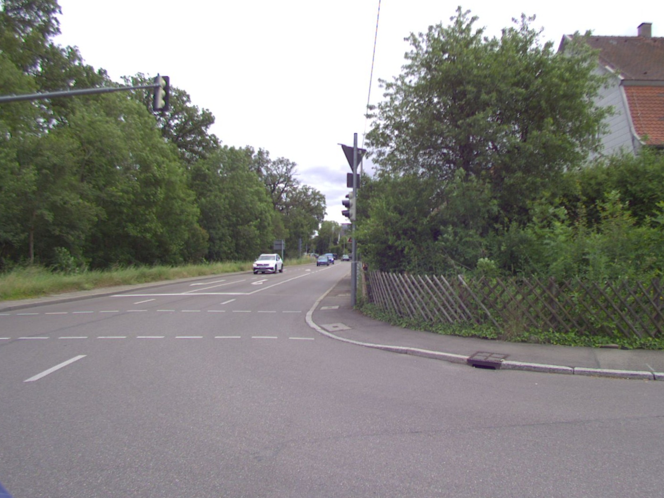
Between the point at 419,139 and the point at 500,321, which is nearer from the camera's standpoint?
the point at 500,321

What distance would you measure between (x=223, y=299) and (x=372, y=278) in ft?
23.4

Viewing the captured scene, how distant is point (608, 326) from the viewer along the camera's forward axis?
296 inches

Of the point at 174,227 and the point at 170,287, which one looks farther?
the point at 174,227

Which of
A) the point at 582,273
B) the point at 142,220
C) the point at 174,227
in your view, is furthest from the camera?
the point at 174,227

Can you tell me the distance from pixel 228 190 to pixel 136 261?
17.3m

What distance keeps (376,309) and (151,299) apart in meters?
9.64

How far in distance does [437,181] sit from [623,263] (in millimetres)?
4164

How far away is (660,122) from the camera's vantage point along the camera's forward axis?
17876 millimetres

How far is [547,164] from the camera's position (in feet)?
36.1

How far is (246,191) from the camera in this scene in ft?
181

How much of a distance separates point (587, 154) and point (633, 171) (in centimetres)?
228

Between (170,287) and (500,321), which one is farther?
(170,287)

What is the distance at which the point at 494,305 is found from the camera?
8489mm

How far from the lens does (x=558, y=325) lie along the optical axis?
7827 millimetres

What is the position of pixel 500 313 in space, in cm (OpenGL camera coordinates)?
(303, -113, -837)

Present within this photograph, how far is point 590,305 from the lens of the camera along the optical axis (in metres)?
7.70

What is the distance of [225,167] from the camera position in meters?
53.1

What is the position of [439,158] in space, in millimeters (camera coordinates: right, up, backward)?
(3072, 2507, -13220)

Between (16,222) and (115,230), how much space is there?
27.4 feet

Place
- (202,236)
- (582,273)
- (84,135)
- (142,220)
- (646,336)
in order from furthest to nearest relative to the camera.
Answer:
(202,236)
(142,220)
(84,135)
(582,273)
(646,336)

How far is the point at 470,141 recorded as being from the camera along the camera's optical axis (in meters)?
11.0

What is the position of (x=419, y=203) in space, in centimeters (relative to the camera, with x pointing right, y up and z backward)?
(215, 108, -1147)
